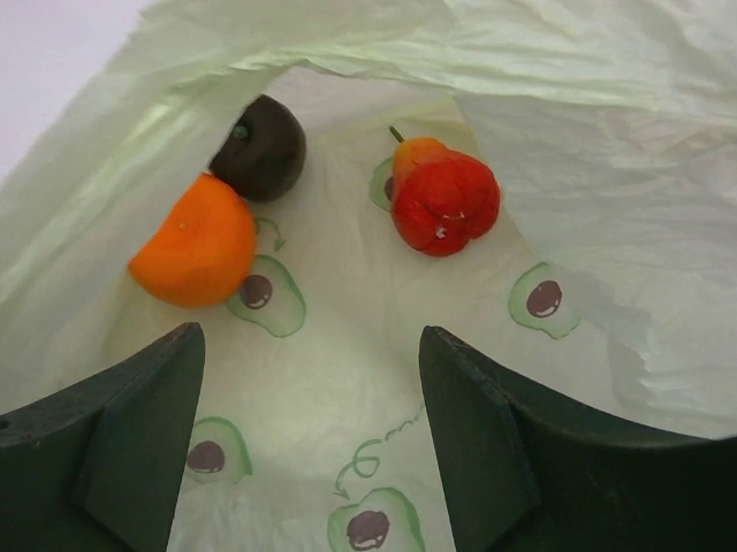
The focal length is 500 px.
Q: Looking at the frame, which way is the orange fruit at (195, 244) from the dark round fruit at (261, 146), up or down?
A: Down.
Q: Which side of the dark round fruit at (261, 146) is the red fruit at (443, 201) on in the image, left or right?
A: Right.
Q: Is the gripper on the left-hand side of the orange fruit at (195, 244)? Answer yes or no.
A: No.
